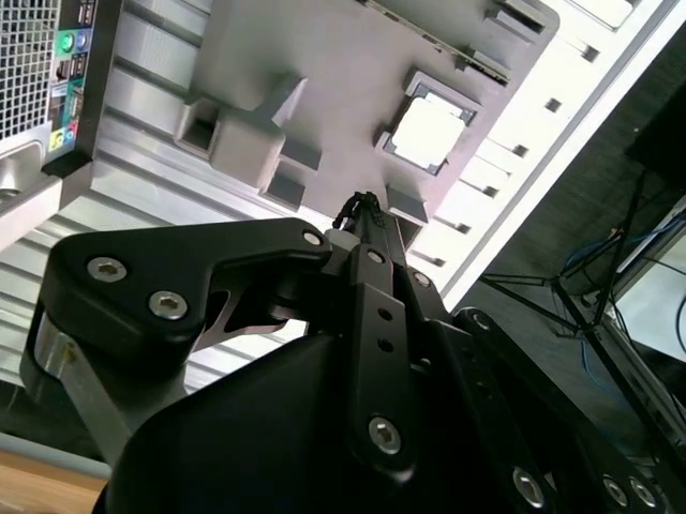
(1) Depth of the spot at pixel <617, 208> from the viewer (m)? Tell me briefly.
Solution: It's about 1.264m away.
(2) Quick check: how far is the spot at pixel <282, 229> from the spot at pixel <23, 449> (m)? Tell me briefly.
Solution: Roughly 1.050m.
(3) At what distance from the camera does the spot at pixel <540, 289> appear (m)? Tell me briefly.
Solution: Roughly 1.351m from the viewpoint.
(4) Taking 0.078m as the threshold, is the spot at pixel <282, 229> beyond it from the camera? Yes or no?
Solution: yes
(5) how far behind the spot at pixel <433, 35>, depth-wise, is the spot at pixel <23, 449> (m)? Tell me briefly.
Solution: Around 0.559m deeper.
